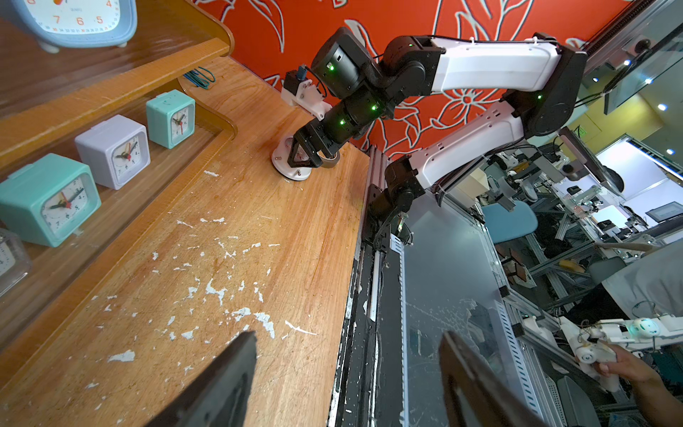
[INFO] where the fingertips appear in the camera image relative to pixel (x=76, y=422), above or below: above
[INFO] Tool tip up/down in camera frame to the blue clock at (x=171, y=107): up
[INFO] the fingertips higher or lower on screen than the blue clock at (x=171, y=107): lower
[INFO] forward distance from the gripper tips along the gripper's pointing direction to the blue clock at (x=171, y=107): 29.2 centimeters
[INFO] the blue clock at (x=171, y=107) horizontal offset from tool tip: left by 24.1 centimeters
